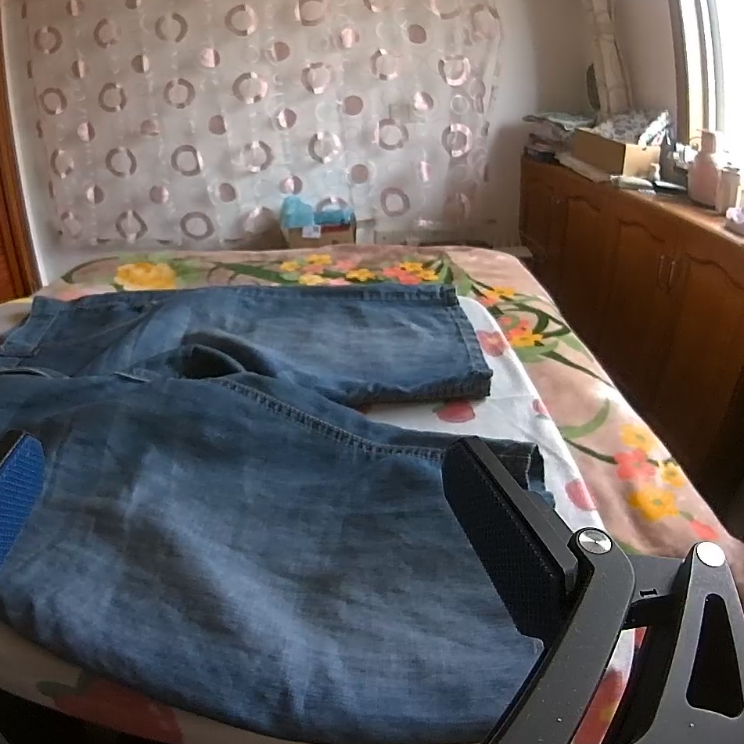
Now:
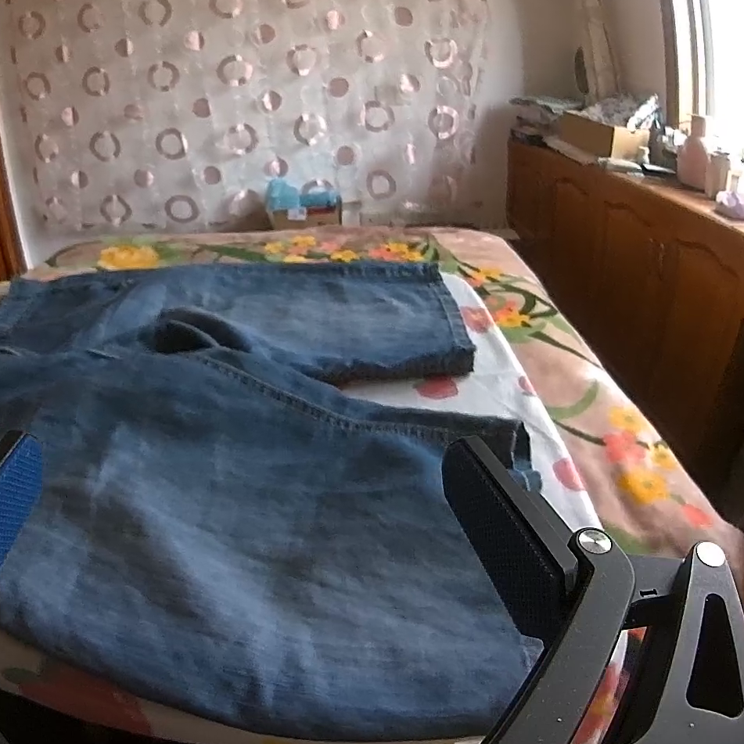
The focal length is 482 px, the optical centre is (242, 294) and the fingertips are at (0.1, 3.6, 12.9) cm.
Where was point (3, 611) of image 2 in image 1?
[41, 627]
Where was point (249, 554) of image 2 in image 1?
[280, 572]
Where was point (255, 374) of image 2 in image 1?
[282, 398]
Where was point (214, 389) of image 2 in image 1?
[244, 413]
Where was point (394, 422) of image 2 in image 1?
[415, 446]
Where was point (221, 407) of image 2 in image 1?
[250, 431]
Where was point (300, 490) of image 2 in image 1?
[326, 510]
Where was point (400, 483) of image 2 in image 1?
[421, 504]
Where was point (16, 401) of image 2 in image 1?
[47, 422]
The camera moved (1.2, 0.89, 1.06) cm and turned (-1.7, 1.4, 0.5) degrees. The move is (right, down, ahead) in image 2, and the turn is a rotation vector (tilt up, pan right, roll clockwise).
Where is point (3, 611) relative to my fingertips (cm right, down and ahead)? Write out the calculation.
Same point in image 1: (41, 627)
Lens distortion: too large to triangulate
Estimated depth ≈ 17.5 cm
Right of the camera ≈ -11.6 cm
Down from the camera ≈ 15.4 cm
Offset = (right, down, depth) - fingertips = (-11.6, 15.4, 17.5) - (0.1, 3.6, 12.9) = (-11.7, 11.8, 4.6) cm
Would closing now pinch that exact spot? no
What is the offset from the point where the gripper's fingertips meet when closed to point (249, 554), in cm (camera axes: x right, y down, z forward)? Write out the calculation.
Same point in image 1: (280, 572)
Lens distortion: too large to triangulate
Estimated depth ≈ 22.6 cm
Right of the camera ≈ 0.4 cm
Down from the camera ≈ 13.6 cm
Offset = (right, down, depth) - fingertips = (0.4, 13.6, 22.6) - (0.1, 3.6, 12.9) = (0.3, 10.0, 9.7) cm
Would closing now pinch that exact spot? no
